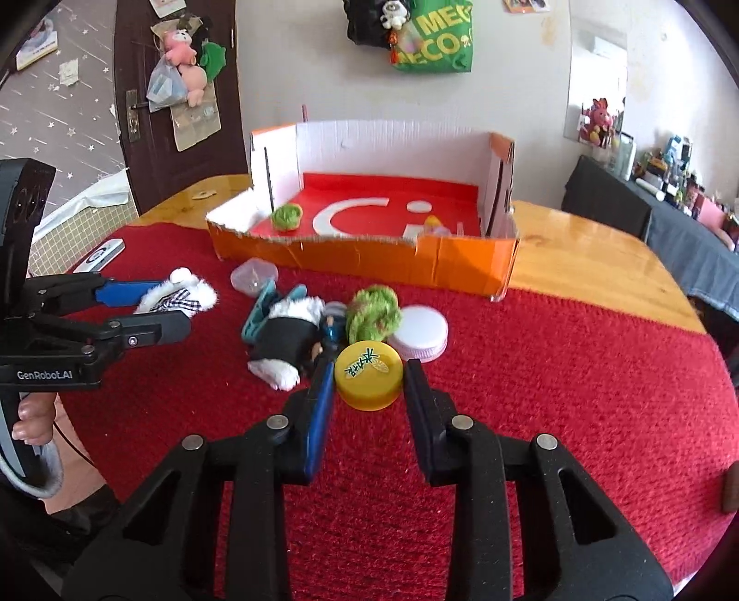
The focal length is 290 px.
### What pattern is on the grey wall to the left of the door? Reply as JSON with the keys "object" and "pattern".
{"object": "grey wall", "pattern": "white stars"}

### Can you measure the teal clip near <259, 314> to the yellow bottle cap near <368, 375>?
11.2 centimeters

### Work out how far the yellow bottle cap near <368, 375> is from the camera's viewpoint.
11.4 centimeters

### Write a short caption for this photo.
Robot gripper working at a cloth-covered table

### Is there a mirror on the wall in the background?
Yes, on the right.

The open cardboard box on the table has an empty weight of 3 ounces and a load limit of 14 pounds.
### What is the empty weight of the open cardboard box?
3 ounces

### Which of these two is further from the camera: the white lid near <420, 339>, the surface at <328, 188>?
the surface at <328, 188>

